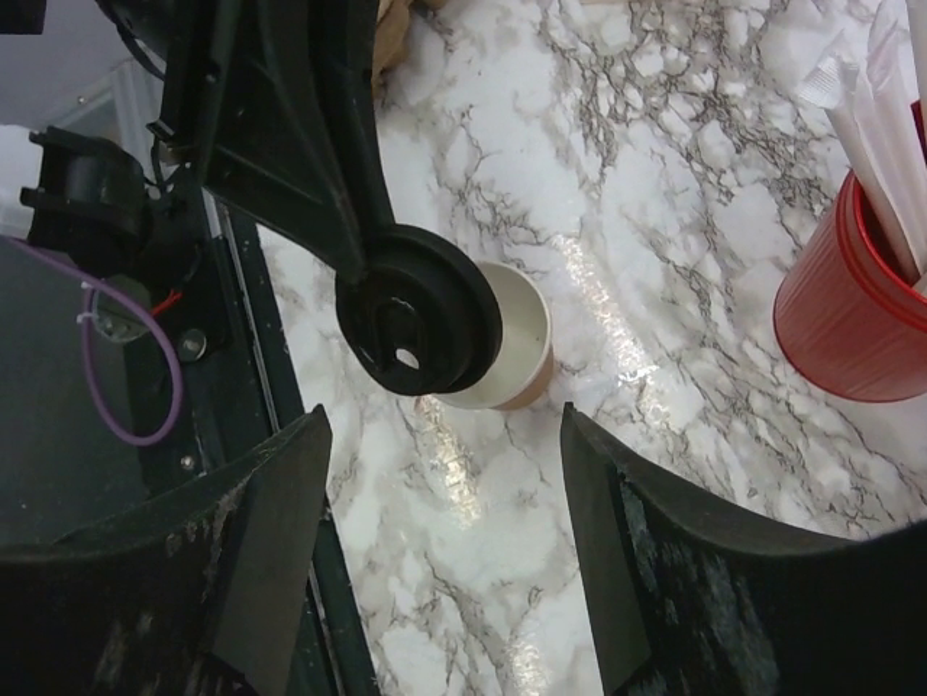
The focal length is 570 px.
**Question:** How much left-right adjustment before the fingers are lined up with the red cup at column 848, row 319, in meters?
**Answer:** 0.187 meters right

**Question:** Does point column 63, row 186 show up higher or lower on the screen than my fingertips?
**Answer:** higher

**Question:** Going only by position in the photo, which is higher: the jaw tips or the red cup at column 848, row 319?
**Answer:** the red cup at column 848, row 319

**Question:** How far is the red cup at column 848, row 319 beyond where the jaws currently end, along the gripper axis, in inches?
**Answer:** 3.9 inches

